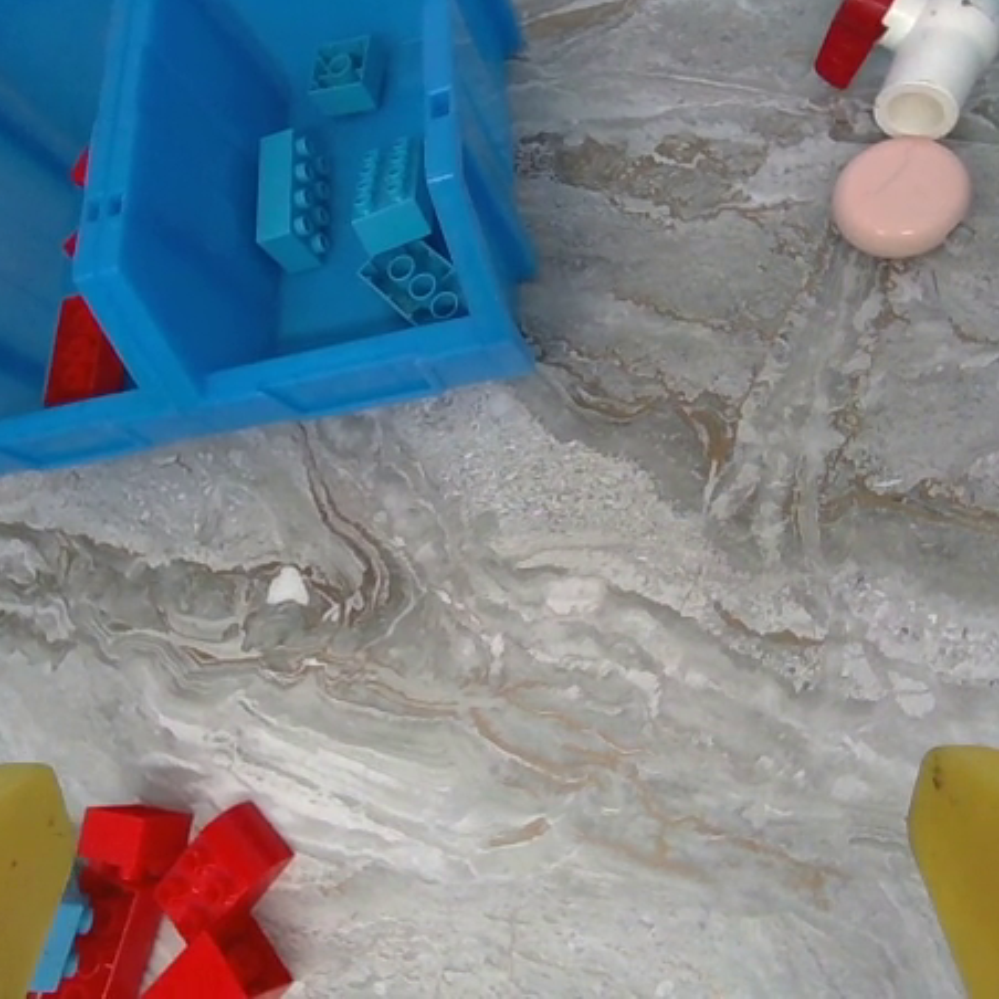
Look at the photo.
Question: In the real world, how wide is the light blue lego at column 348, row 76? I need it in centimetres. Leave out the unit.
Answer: 3.9

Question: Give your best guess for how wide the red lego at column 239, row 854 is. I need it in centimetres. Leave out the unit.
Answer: 3.4

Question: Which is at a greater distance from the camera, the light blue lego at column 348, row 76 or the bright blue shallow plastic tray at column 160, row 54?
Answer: light blue lego

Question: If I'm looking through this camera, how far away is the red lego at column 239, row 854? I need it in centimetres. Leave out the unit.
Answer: 34.3

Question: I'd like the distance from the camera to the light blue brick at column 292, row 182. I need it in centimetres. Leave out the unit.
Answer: 42.5

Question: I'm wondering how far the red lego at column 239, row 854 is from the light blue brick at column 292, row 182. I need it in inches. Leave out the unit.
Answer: 12.1

